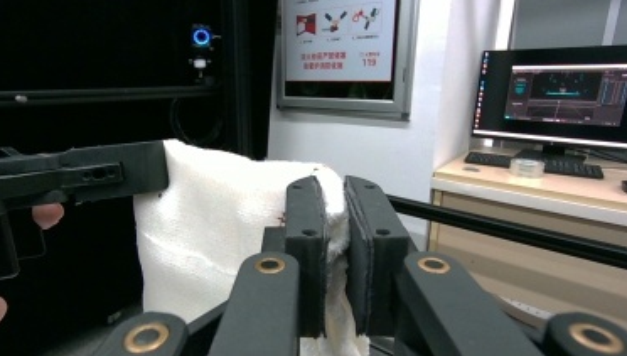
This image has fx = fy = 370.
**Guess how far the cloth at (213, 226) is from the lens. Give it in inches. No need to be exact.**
6 inches

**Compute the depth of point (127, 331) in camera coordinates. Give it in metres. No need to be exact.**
0.05 metres

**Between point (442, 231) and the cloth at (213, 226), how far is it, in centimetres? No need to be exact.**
138 centimetres

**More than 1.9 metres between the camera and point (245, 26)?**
no

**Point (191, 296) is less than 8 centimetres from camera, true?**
no

